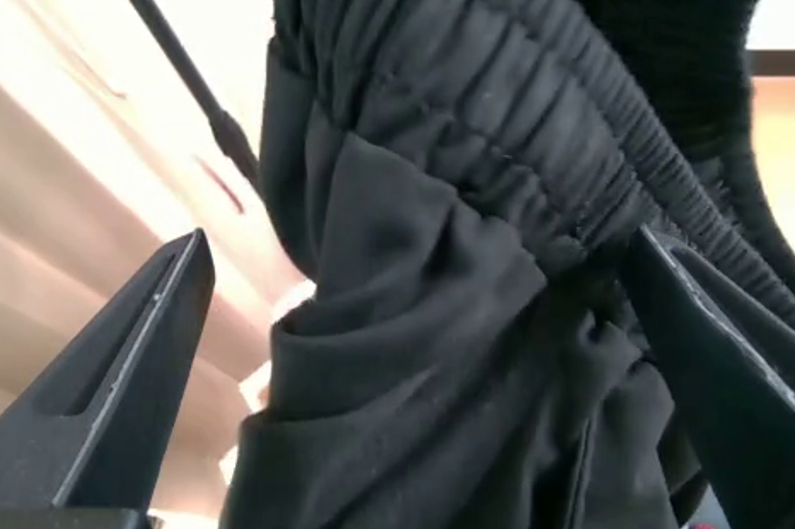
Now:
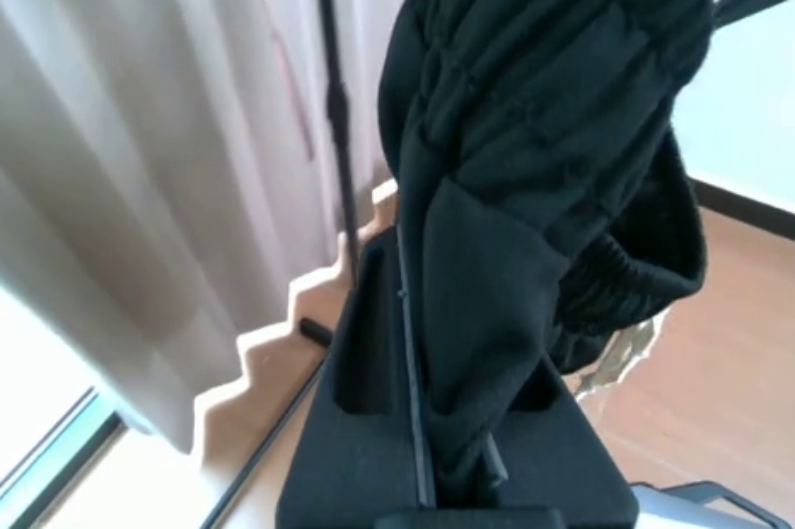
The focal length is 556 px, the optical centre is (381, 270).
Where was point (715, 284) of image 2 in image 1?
hidden
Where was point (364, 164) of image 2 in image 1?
hidden
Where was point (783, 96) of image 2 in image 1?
out of view
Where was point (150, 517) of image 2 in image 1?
out of view
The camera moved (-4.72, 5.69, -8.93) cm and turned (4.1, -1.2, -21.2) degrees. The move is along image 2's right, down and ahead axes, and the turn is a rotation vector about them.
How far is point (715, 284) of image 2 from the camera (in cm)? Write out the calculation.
In image 1: hidden, so can't triangulate
Depth ≈ 150.6 cm
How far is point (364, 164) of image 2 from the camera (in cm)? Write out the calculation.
In image 1: hidden, so can't triangulate
Depth ≈ 128.6 cm
